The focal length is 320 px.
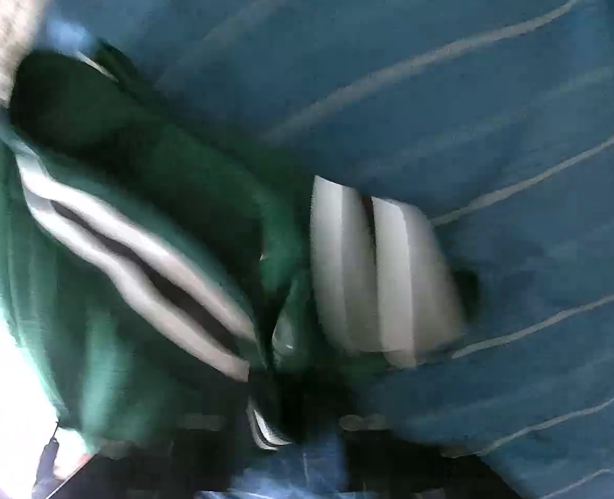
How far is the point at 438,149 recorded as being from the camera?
110 millimetres

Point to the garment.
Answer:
[118,247]

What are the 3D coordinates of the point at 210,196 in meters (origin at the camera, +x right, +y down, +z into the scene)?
(-0.040, -0.023, 0.132)

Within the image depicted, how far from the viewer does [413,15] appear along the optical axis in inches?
3.72

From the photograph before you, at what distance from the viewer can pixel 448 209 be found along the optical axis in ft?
0.381

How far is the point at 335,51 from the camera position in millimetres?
111

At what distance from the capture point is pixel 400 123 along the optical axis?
113mm

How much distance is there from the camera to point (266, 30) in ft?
0.379

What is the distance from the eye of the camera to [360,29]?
10.4cm

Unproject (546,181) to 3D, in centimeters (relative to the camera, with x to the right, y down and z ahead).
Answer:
(9.3, -2.8, 9.6)

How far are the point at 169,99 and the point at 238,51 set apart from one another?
0.146 ft

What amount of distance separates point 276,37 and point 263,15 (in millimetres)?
14

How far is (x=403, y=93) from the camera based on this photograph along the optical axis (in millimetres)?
108

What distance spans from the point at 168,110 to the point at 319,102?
7.7 centimetres

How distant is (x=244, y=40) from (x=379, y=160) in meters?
0.081

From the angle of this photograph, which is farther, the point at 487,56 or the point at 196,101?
the point at 196,101
